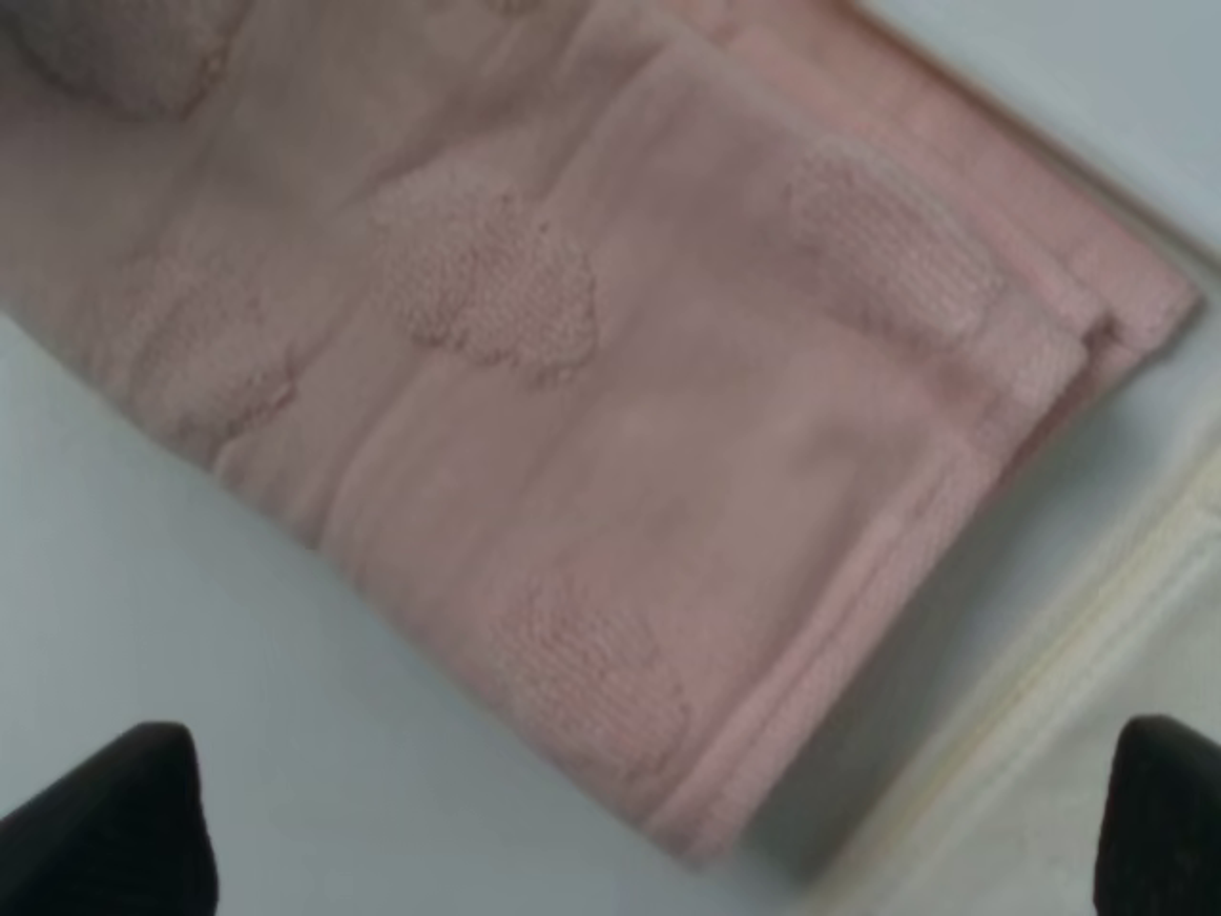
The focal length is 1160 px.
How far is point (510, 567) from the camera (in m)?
0.201
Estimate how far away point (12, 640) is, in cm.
22.6
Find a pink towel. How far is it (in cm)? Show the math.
Location: (634, 361)
Edge pixels: (295, 531), (696, 36)
Apparent span = √((696 − 295)² + (531 − 36)²) = 637 px
Physical span ≈ 11.1 cm
Distance = focal length × physical span ÷ apparent span = 1160 × 11.1 ÷ 637 = 20.2 cm
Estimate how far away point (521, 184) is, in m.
0.202
